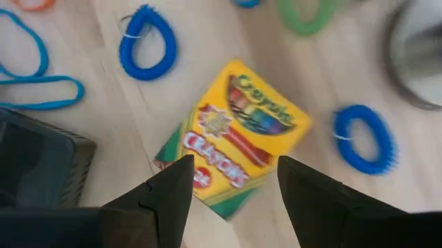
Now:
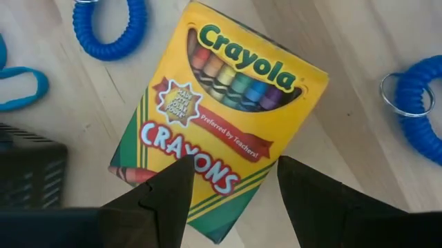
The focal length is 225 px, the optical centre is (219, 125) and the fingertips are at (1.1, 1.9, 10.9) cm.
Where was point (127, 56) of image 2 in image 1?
[157, 77]
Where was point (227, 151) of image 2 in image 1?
[243, 159]
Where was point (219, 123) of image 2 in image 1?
[240, 139]
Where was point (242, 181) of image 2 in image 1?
[251, 180]
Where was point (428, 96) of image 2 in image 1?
[352, 127]
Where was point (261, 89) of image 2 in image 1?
[269, 121]
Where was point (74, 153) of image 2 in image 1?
[101, 148]
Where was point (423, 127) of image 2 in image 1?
[350, 147]
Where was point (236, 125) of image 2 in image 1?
[251, 141]
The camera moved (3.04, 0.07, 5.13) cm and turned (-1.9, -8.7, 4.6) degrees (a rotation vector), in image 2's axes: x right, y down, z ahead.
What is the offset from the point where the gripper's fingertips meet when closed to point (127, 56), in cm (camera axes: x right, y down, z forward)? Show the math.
Same point in image 1: (157, 77)
Lens distortion: small
With the camera's turn undone = (157, 77) rotated by (1.9, 8.7, -4.6) degrees = (188, 74)
Shift in x = 188 - 127 = 61 px
Pixels from centre = 188 - 219 = -31 px
Depth = (focal length * move right - pixels from centre * move ahead) / shift = (225 * 3.04 - (-31) * 5.13) / 61 = (684 - (-159.03)) / 61 = 843.03 / 61 = 13.8 cm
Right of the camera = (x - centre x) * depth / focal length = (127 - 219) * 13.8 / 225 = -5.6 cm
Down from the camera = (y - centre y) * depth / focal length = (56 - 125) * 13.8 / 225 = -4.2 cm
From the fingertips = (right, down, depth) - fingertips = (-5.6, -4.2, 13.8) - (1.1, 1.9, 10.9) = (-6.7, -6.1, 2.9) cm
Between the fingers? no
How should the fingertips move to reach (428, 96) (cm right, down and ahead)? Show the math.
Same point in image 1: (352, 127)
Lens distortion: small
With the camera's turn undone = (352, 127) rotated by (1.9, 8.7, -4.6) degrees = (403, 106)
Shift in x = 403 - 428 = -25 px
Pixels from centre = 403 - 219 = 184 px
Depth = (focal length * move right - pixels from centre * move ahead) / shift = (225 * 3.04 - 184 * 5.13) / (-25) = (684 - 943.92) / (-25) = -259.92 / (-25) = 10.4 cm
Right of the camera: about 9.8 cm
Down from the camera: about -1.4 cm
From the fingertips = (right, down, depth) - fingertips = (9.8, -1.4, 10.4) - (1.1, 1.9, 10.9) = (8.7, -3.3, -0.5) cm
Between the fingers? no
